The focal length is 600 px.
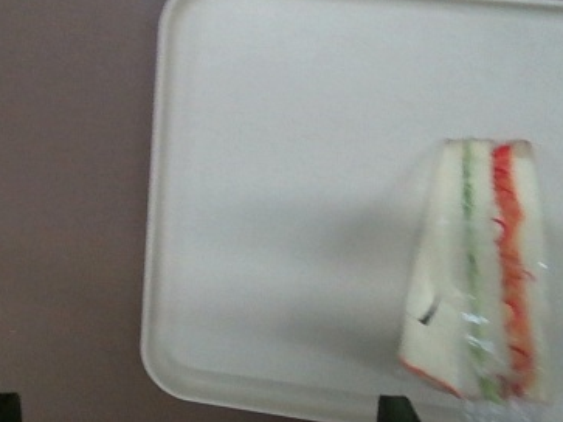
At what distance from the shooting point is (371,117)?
353 mm

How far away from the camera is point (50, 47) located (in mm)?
364

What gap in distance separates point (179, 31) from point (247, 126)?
0.07m

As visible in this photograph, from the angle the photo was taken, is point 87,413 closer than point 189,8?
No

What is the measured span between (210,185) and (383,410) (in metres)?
0.25

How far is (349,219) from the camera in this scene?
1.206ft

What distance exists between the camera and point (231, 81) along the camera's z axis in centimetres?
35.6

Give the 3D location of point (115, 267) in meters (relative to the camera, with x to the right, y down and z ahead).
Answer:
(-0.110, 0.037, 0.391)

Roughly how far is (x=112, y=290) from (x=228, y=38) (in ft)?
0.59

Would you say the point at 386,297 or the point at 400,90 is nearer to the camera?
the point at 400,90

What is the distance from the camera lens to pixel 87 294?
0.40 meters

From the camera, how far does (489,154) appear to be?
1.115 feet

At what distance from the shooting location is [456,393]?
1.113ft

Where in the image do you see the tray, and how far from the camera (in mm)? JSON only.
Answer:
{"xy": [276, 140], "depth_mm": 361}

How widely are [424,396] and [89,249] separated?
23.6cm

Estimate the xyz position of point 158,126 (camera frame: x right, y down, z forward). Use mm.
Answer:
(-74, -51, 360)

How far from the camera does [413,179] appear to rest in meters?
0.36

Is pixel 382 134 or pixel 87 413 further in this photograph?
pixel 87 413
